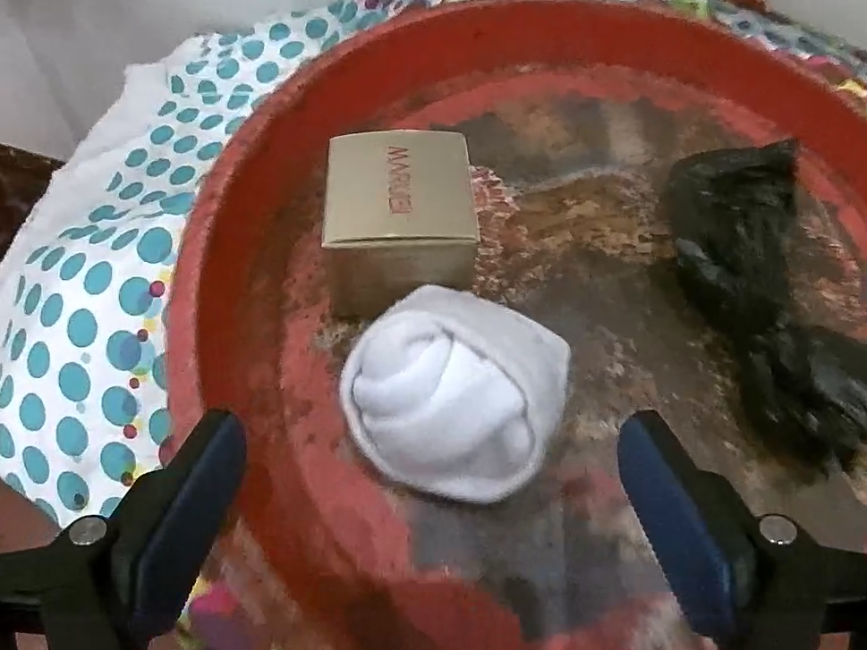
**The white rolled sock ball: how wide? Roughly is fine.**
I'd say 55 mm.

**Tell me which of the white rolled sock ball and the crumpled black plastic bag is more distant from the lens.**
The more distant is the crumpled black plastic bag.

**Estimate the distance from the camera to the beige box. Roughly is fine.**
That's 157 mm.

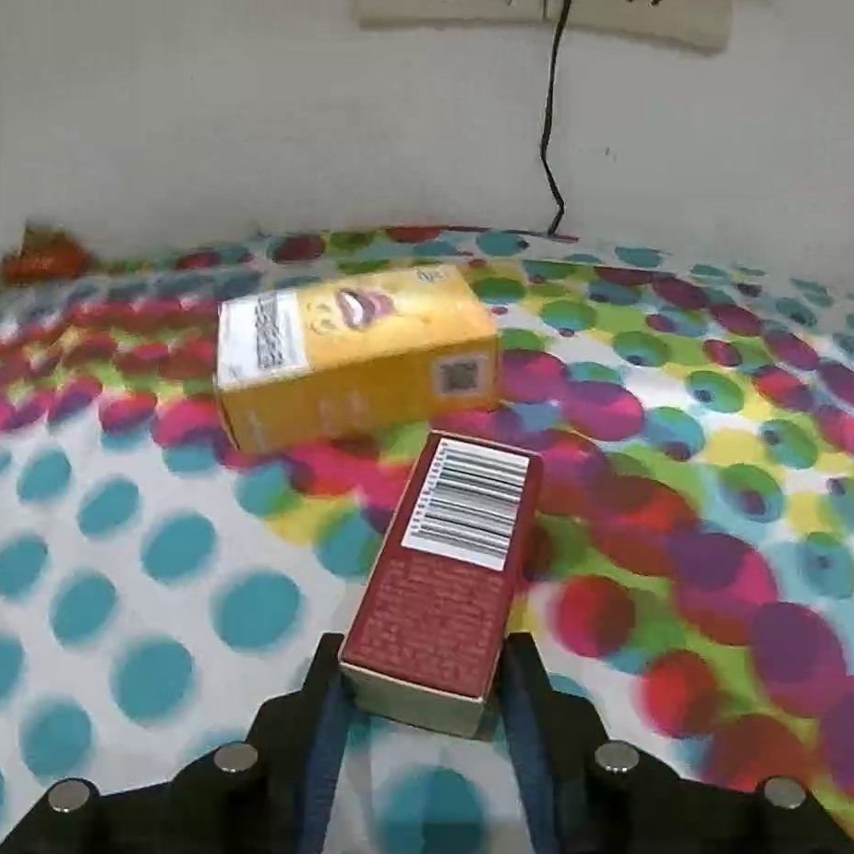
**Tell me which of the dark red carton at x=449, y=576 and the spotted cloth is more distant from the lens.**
The more distant is the spotted cloth.

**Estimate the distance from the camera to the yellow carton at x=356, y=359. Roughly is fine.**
That's 158 mm.

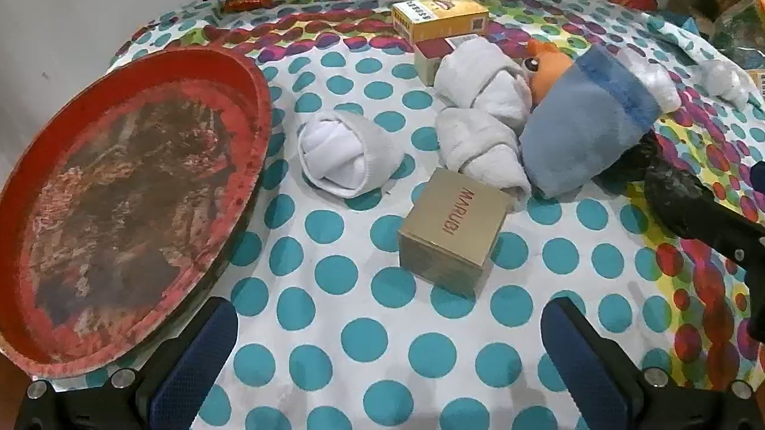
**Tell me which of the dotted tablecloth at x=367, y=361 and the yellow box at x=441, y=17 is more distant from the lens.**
The more distant is the yellow box.

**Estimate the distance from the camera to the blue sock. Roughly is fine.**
That's 185 mm.

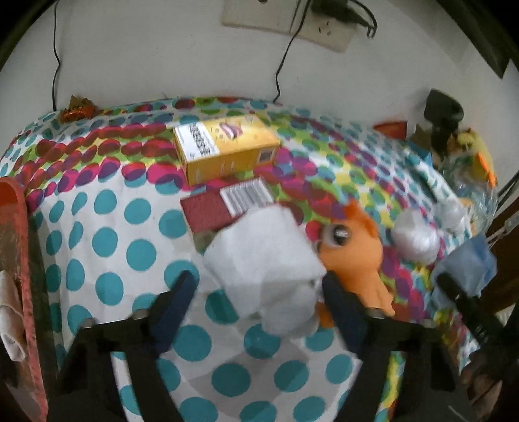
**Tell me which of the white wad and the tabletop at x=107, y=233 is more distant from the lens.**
The more distant is the tabletop.

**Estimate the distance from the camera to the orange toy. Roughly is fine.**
That's 108 mm.

